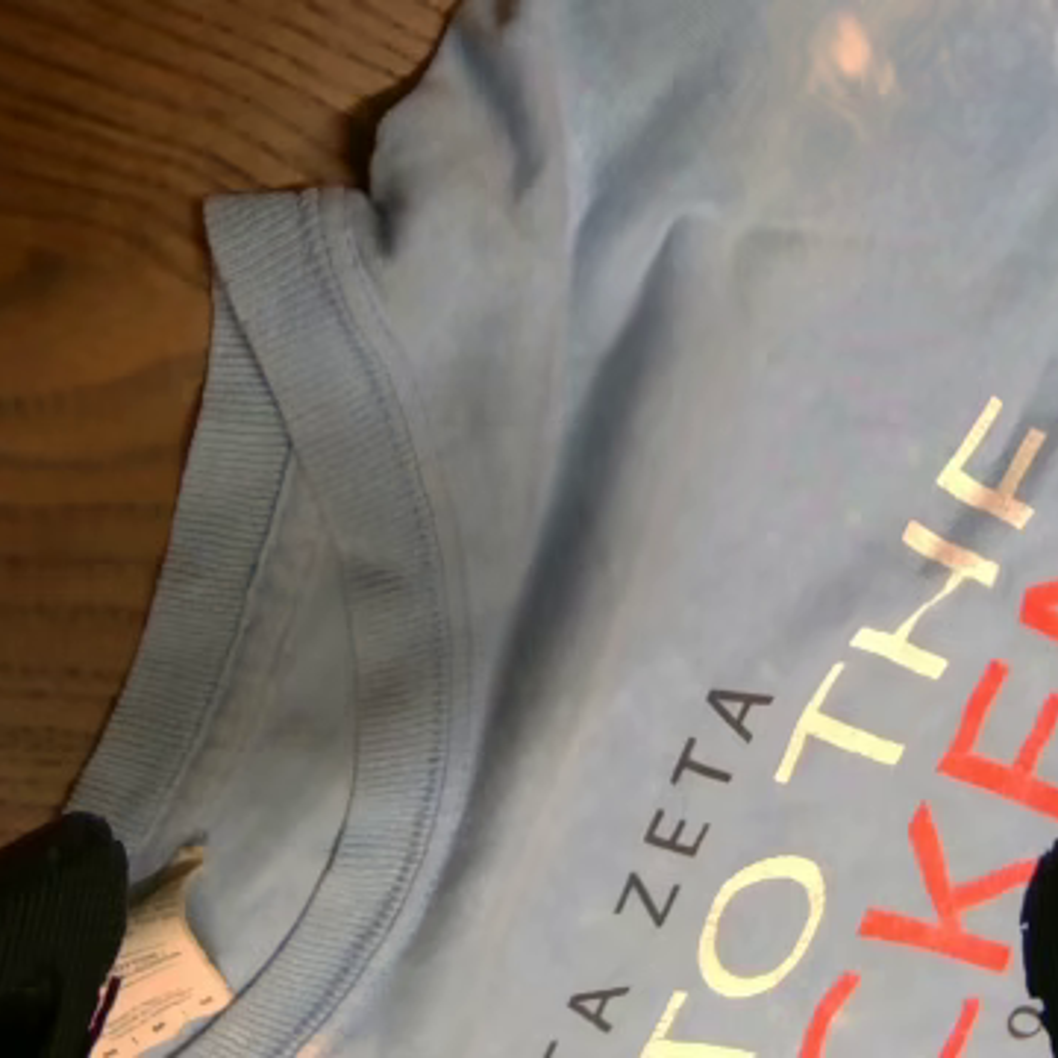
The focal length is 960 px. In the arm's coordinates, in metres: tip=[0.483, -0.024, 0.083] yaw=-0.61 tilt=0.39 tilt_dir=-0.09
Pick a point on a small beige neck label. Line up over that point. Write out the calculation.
Small beige neck label: at (177, 994)
Where the gripper would land: (417, 594)
Gap right in the picture: about -0.048 m
Gap up in the picture: about -0.073 m
Picture right, in the arm's axes = (cos(yaw), sin(yaw)) = (cos(-0.61), sin(-0.61)) = (0.820, -0.573)
Picture up, in the arm's axes = (-sin(yaw), cos(yaw)) = (0.573, 0.820)
Move = gap right * picture right + gap up * picture up = -0.048 * (0.820, -0.573) + (-0.073) * (0.573, 0.820) = (-0.081, -0.032) m
Goal = tip + move = (0.483, -0.024) + (-0.081, -0.032) = (0.402, -0.056) m
Distance to move = sqrt((-0.081)^2 + (-0.032)^2) = 0.087 m
Lined up to begin with (within 0.02 m)? 0.087 >= 0.02, so no
